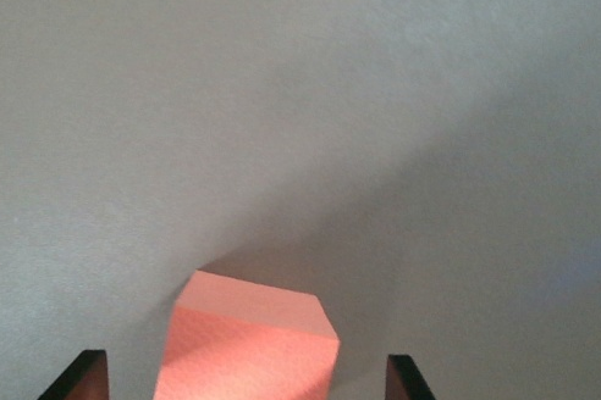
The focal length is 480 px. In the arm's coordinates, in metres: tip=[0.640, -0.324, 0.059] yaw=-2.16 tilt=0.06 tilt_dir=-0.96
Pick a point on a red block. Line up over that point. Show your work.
Red block: at (248, 354)
Going straight down, the gripper lands at: (248, 376)
Gap right in the image ≈ 0.001 m
Gap up in the image ≈ 0.008 m
Image right, in the arm's axes = (cos(yaw), sin(yaw)) = (cos(-2.16), sin(-2.16)) = (-0.556, -0.831)
Image up, in the arm's axes = (-sin(yaw), cos(yaw)) = (0.831, -0.556)
Move = gap right × image right + gap up × image up = 0.001 × (-0.556, -0.831) + 0.008 × (0.831, -0.556) = (0.006, -0.005) m
New position = tip + move = (0.640, -0.324) + (0.006, -0.005) = (0.646, -0.329) m
Length of the move = √(0.006² + (-0.005)²) = 0.008 m
Lined up before moving (within 0.02 m)? 0.008 < 0.02, so yes
